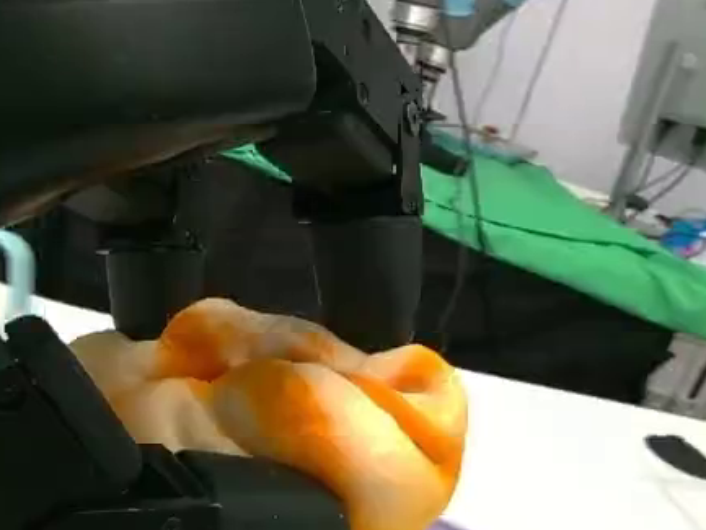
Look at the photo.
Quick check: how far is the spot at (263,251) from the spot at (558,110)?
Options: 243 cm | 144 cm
144 cm
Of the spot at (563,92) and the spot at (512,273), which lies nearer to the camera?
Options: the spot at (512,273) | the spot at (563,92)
the spot at (512,273)
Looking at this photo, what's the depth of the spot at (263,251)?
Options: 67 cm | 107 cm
67 cm
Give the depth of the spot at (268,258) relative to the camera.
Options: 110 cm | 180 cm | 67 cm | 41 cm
67 cm
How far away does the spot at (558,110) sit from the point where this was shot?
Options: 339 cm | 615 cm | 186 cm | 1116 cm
186 cm
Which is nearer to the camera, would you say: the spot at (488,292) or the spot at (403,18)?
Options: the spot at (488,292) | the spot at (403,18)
the spot at (488,292)
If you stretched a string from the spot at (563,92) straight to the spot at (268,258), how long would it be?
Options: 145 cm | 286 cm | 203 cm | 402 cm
145 cm
